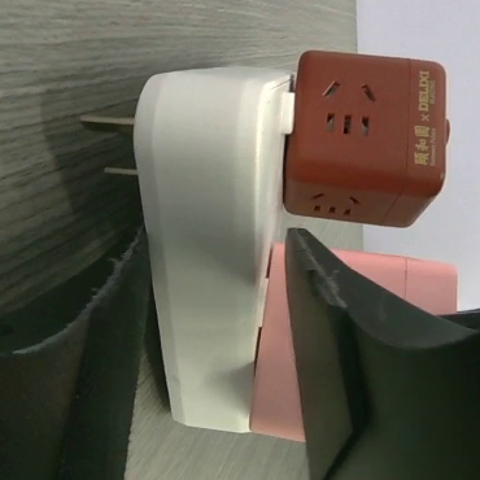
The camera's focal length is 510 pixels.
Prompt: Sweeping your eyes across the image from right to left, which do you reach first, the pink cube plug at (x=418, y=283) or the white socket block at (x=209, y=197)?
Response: the pink cube plug

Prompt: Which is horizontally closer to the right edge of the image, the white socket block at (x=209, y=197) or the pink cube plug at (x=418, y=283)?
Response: the pink cube plug

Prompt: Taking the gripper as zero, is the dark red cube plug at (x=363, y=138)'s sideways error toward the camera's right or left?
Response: right

